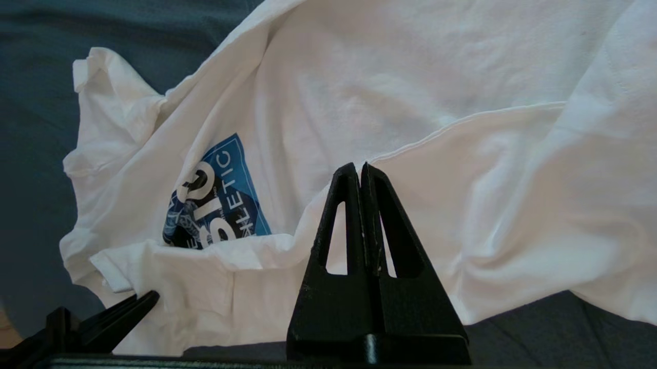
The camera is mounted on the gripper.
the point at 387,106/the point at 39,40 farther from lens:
The point at 39,40.
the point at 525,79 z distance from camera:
7.6 in.
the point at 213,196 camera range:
12.7 in.
